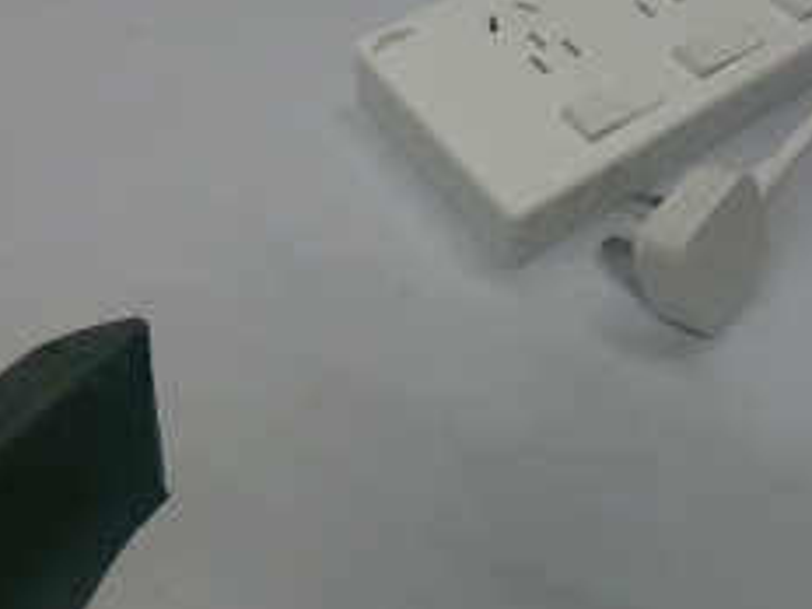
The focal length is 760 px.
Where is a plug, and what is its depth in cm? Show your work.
Location: (698, 246)
Endpoints: (644, 300), (758, 196)
Apparent size = √((758 − 644)² + (300 − 196)²) = 154 px
Actual size ≈ 4.0 cm
Depth = focal length × actual size ÷ apparent size = 760 × 4.0 ÷ 154 = 19.7 cm
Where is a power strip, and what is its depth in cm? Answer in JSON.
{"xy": [558, 82], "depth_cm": 23.1}
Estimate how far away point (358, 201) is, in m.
0.240
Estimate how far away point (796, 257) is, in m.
0.227
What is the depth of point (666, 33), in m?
0.241
